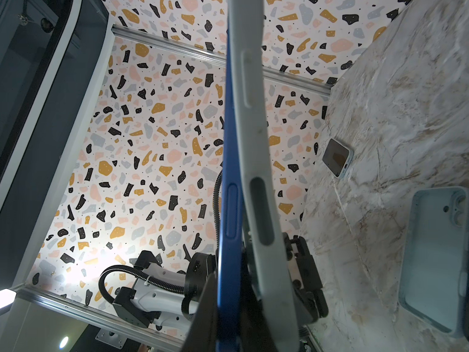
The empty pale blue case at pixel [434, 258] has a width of 2.9 in.
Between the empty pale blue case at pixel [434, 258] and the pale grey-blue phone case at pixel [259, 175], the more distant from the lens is the empty pale blue case.
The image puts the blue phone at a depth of 2.7 in.
